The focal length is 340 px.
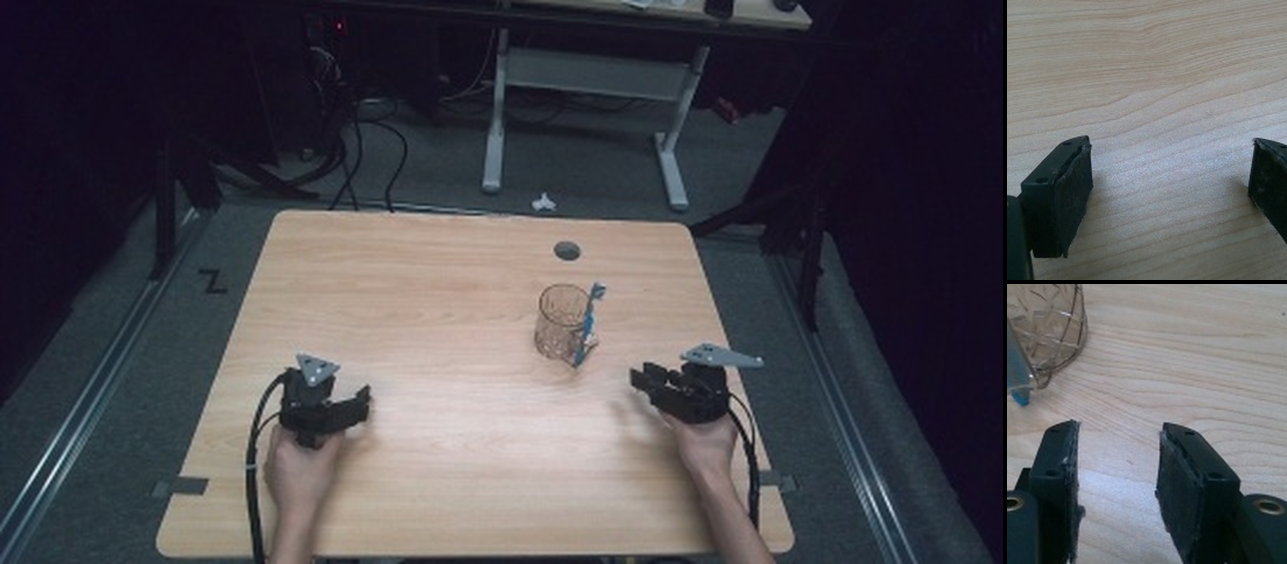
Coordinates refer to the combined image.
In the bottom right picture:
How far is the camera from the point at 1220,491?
0.248ft

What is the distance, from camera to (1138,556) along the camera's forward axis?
0.425 ft

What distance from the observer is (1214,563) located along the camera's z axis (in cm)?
8.0

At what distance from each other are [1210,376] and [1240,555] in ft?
0.418

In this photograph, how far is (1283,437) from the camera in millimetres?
163

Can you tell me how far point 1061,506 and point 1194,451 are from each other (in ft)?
0.117

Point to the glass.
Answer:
[1053, 305]

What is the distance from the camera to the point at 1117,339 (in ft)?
0.693

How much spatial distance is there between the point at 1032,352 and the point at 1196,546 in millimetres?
135

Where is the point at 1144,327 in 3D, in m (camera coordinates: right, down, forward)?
(-0.002, -0.060, 0.217)

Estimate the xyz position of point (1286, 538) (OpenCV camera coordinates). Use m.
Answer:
(0.025, 0.021, 0.065)

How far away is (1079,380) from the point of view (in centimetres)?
19.0

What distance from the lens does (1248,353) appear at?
0.198 meters

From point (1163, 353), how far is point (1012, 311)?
87 mm

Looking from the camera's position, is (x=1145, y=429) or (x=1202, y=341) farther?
(x=1202, y=341)

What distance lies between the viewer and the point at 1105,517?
13.9 centimetres

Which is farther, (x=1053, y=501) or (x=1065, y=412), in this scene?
(x=1065, y=412)
